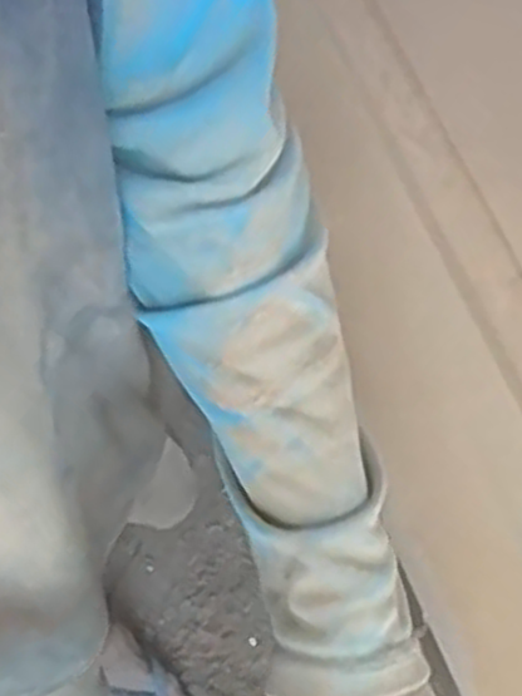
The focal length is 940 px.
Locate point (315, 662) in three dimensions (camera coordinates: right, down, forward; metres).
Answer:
(0.022, 0.127, 0.370)

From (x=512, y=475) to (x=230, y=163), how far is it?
0.219 m

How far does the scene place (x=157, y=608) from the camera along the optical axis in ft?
4.293

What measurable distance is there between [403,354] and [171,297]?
15.7 centimetres

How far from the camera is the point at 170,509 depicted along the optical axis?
88.9 cm

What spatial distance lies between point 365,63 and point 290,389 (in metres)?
0.295

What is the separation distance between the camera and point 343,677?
36.4 cm

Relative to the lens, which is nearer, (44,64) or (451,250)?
(44,64)

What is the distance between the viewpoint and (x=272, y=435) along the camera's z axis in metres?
0.388

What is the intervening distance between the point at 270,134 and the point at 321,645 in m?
0.204

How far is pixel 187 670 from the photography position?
127.2 cm

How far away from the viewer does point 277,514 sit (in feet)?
1.290

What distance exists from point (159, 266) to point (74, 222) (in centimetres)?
4.7

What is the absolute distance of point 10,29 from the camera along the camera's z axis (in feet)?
0.875

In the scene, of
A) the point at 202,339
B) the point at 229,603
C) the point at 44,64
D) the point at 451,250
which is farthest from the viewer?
the point at 229,603

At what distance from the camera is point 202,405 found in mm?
414

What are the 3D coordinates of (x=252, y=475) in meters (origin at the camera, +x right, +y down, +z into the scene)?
(-0.004, 0.055, 0.401)

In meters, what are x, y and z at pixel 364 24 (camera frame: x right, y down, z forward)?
(0.064, -0.199, 0.609)

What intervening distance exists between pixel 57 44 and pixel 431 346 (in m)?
0.282

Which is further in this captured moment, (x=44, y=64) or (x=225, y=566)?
(x=225, y=566)

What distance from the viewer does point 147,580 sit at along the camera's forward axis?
1.325m

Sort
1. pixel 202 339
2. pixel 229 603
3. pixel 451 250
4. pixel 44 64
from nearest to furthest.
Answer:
1. pixel 44 64
2. pixel 202 339
3. pixel 451 250
4. pixel 229 603

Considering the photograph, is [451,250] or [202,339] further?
[451,250]
